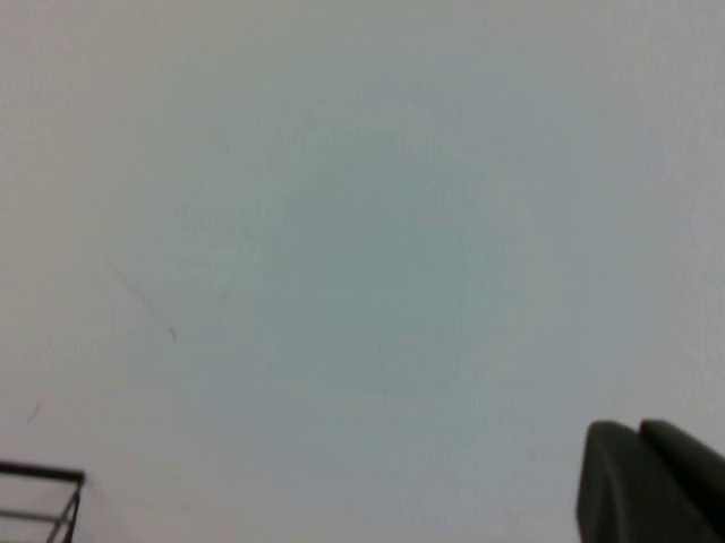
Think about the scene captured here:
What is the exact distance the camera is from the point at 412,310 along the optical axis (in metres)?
0.63

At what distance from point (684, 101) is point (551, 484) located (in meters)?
0.37

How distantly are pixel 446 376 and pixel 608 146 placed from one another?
0.818ft

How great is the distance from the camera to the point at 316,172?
0.59 m

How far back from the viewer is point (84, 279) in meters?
0.61

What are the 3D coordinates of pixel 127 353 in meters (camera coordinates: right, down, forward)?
(-0.212, 0.061, 0.629)

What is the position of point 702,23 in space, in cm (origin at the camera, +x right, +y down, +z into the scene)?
(28.5, -22.0, 57.6)

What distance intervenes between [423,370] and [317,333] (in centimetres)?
10.5

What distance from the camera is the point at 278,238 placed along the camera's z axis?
1.985 ft

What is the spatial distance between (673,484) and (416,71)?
525 mm

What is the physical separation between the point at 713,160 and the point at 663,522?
60.2cm

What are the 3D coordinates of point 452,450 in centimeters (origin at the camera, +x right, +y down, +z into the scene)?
(8.9, 15.9, 66.5)

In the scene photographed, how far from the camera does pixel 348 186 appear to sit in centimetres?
59.6

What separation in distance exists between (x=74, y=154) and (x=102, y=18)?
0.369 feet

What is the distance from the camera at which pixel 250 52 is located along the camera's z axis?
0.57 meters

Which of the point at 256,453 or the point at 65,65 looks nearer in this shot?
the point at 65,65

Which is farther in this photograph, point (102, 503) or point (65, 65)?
point (102, 503)

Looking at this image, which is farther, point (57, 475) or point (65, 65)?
point (57, 475)

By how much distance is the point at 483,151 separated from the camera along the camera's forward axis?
59.3 centimetres

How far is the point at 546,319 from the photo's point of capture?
0.63 meters

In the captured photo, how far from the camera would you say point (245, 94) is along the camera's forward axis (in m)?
0.57
